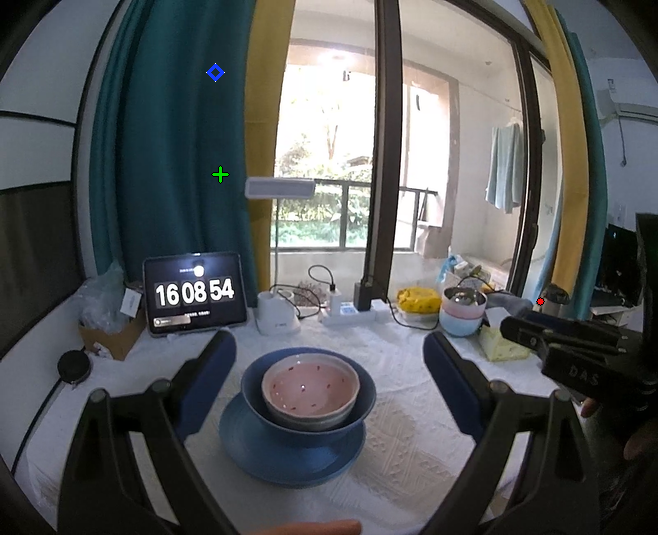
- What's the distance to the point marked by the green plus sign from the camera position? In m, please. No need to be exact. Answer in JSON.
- {"answer_m": 0.50}
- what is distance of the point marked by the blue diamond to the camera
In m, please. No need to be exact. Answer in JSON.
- {"answer_m": 0.40}
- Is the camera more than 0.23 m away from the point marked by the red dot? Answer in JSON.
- {"answer": true}
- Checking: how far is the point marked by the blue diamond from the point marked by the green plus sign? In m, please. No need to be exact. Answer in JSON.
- {"answer_m": 0.25}
